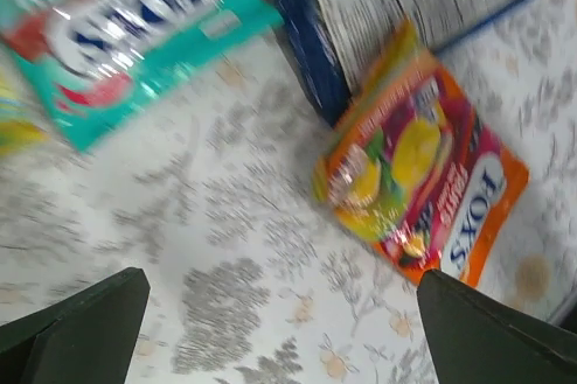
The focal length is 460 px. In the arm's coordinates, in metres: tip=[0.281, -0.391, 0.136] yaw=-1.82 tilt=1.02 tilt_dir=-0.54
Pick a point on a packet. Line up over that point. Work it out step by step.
Packet: pixel (415, 175)
Spot straight below the gripper: (192, 270)
Gap right in the image ≈ 0.131 m
Gap up in the image ≈ 0.059 m
Image right, in the arm's axes = (cos(yaw), sin(yaw)) = (cos(-1.82), sin(-1.82)) = (-0.247, -0.969)
Image up, in the arm's axes = (-sin(yaw), cos(yaw)) = (0.969, -0.247)
Move = gap right × image right + gap up × image up = 0.131 × (-0.247, -0.969) + 0.059 × (0.969, -0.247) = (0.025, -0.142) m
Goal = tip + move = (0.281, -0.391) + (0.025, -0.142) = (0.306, -0.533) m
Length of the move = √(0.025² + (-0.142)²) = 0.144 m
Lined up to begin with (within 0.02 m)? 0.144 ≥ 0.02, so no
